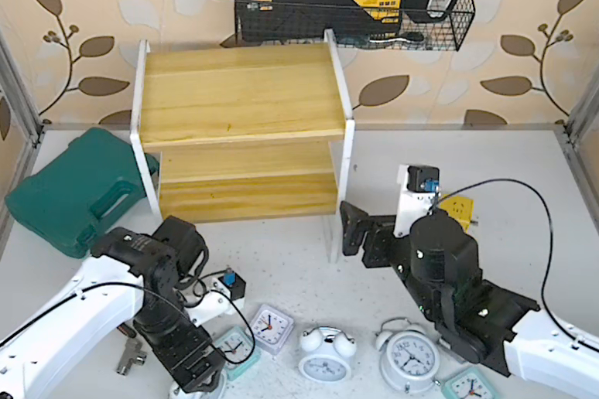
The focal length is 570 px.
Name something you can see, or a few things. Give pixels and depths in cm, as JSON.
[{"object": "black yellow box", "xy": [295, 8], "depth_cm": 84.6}]
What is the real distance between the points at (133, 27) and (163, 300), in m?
0.631
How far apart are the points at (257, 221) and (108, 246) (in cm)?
34.4
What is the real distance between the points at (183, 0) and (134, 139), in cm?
39.9
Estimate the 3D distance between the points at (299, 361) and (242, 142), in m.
0.341
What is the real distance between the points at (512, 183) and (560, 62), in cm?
60.1
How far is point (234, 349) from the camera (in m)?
0.893
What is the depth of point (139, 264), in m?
0.583
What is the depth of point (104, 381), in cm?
88.0
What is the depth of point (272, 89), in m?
0.812
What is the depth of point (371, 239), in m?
0.711
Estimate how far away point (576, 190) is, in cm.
112.9
